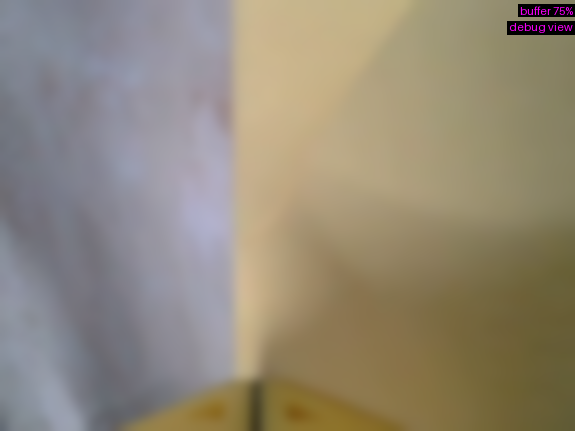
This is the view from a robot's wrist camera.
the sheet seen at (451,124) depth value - 2.5 in
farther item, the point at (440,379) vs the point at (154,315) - the point at (154,315)
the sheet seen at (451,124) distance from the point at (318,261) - 1.2 in
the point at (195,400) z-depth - 3.3 in
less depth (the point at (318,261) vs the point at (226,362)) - the point at (318,261)
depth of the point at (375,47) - 2.7 in
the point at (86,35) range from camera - 5.4 in
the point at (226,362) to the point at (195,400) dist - 1.3 in
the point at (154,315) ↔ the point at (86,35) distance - 2.7 in
